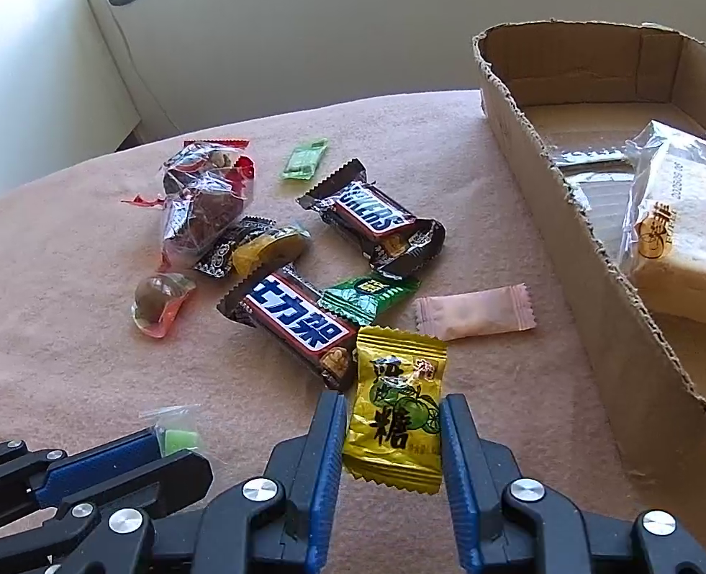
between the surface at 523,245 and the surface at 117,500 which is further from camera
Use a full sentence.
Checking the surface at 523,245 against the surface at 117,500, the farther from the camera turns out to be the surface at 523,245.
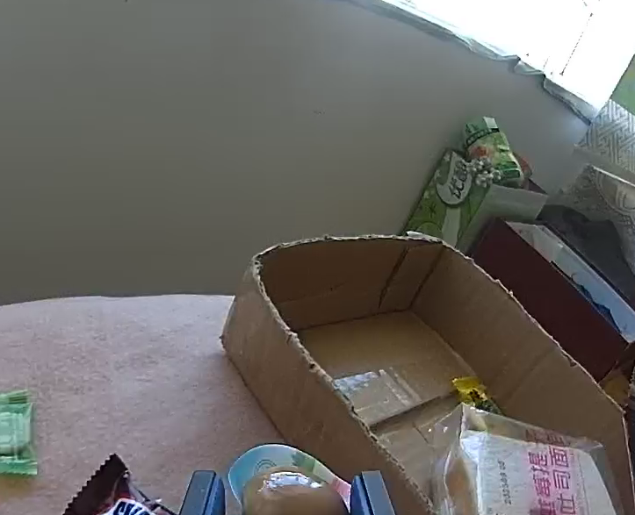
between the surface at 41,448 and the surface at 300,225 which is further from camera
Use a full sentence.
Checking the surface at 41,448 against the surface at 300,225, the farther from the camera turns out to be the surface at 300,225.
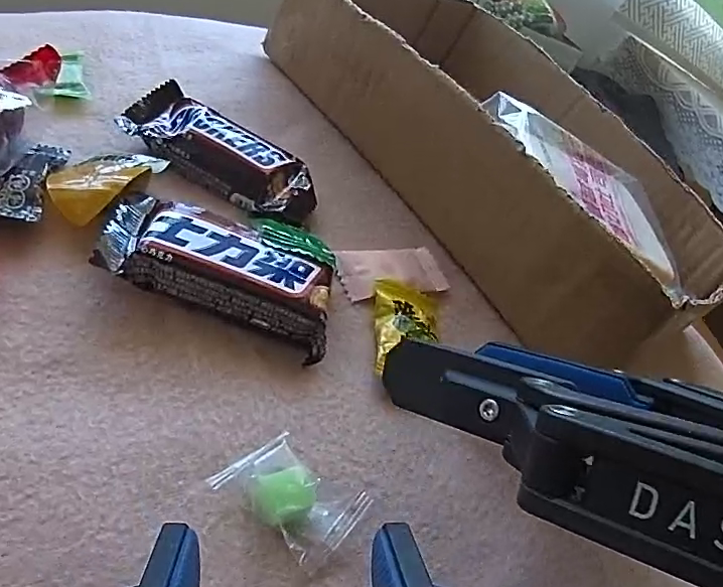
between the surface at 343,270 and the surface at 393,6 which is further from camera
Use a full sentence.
Checking the surface at 343,270 against the surface at 393,6, the farther from the camera turns out to be the surface at 393,6.
